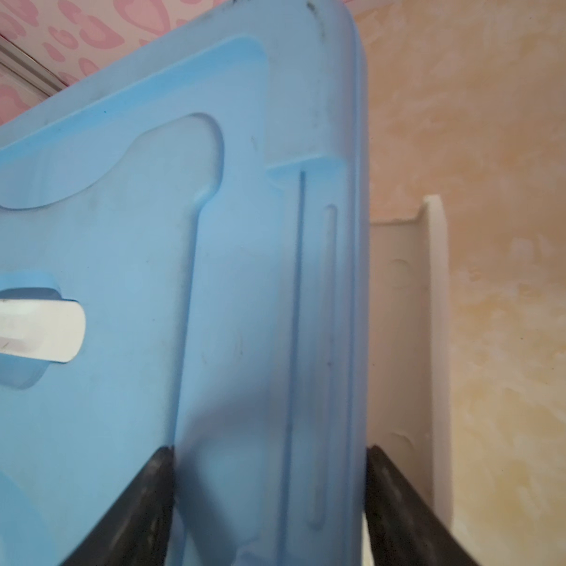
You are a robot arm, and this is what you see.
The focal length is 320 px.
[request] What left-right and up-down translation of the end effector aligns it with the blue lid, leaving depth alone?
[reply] 3.7 centimeters to the left; 6.1 centimeters up
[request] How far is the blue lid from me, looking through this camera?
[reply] 11.8 centimeters
